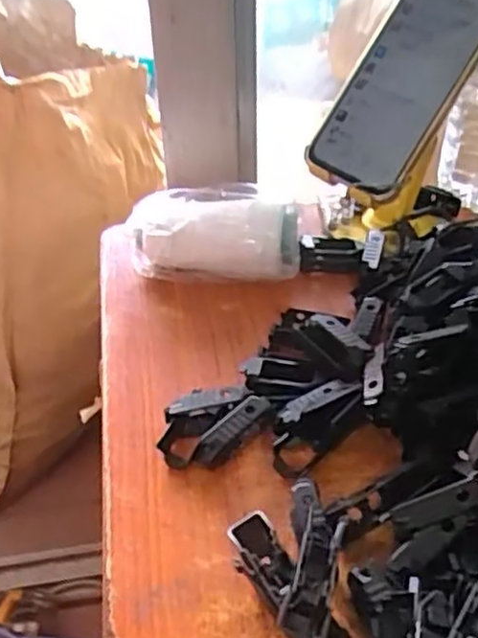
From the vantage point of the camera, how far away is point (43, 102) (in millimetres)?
677

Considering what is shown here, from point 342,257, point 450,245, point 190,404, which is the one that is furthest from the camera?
point 342,257

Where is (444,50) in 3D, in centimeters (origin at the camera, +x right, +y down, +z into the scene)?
(13.1, -17.1, 42.0)

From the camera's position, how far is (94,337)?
840 mm

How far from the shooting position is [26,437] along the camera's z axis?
0.97m

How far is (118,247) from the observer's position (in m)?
0.52

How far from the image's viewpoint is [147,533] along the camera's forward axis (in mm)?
346

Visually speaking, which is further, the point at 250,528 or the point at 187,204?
the point at 187,204

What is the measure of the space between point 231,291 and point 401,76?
0.19m

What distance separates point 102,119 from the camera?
2.416 feet

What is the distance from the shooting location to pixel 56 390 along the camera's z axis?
91.5cm

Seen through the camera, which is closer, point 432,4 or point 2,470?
point 432,4

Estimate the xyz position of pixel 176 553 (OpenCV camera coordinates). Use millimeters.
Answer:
(-30, 113, 339)

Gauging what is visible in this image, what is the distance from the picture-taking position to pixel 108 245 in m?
0.52

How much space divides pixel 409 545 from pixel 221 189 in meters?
0.27

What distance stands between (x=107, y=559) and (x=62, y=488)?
2.412ft

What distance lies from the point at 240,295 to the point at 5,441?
61.4cm

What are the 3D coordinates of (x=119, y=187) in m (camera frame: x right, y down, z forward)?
(-0.136, -0.150, 0.765)

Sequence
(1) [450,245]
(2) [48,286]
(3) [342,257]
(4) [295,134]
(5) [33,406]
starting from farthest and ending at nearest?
(4) [295,134] > (5) [33,406] > (2) [48,286] > (3) [342,257] > (1) [450,245]

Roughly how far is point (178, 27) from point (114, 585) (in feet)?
1.21

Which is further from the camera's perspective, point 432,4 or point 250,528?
point 432,4

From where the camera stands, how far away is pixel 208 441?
36.4cm

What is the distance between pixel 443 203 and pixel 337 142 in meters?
0.11
